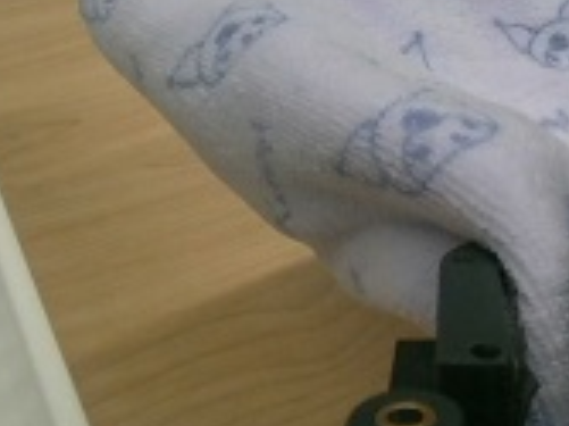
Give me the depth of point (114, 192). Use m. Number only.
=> 0.330
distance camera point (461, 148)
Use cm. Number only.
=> 11.1
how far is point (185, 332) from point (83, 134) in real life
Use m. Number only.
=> 0.136
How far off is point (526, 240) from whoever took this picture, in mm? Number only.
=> 102
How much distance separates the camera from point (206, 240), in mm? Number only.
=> 302
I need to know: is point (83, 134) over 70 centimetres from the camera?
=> no
